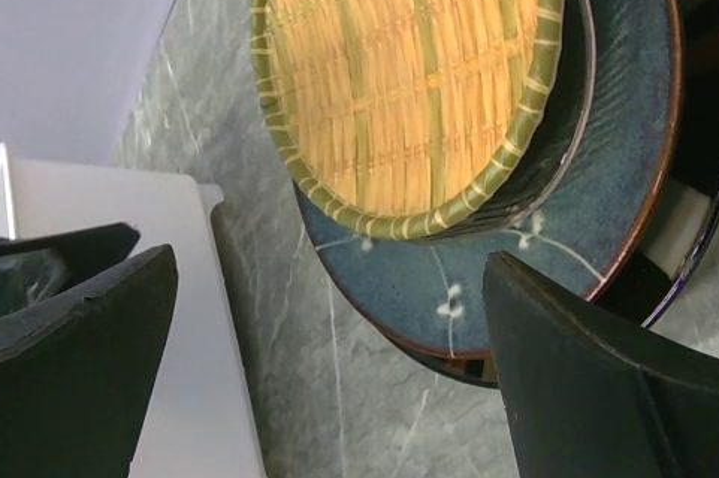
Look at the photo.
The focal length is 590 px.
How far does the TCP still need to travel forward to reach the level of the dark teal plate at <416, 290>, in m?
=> That'd be 0.05 m.
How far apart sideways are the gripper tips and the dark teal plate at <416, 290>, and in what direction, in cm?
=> 4 cm to the right or so.
